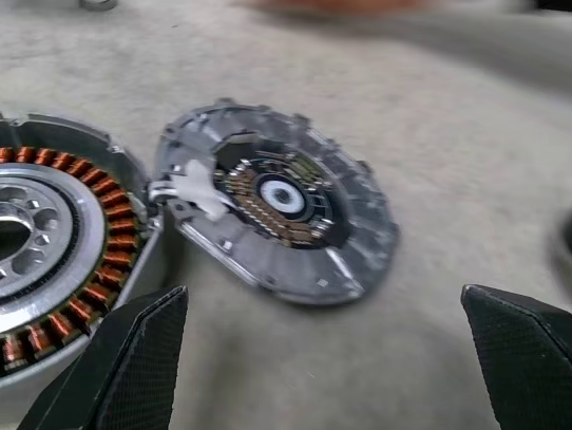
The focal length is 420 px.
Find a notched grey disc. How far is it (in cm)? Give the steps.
Location: (265, 192)
Opposite edges: (173, 123), (381, 279)
Apparent span = sqrt((381 - 173)^2 + (279 - 123)^2) = 260 px
Physical span: about 8.6 cm
Distance from the camera = focal length * physical span / apparent span = 420 * 8.6 / 260 = 13.9 cm
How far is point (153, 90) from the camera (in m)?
0.179
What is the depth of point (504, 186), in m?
0.188
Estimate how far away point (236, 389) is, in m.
0.114
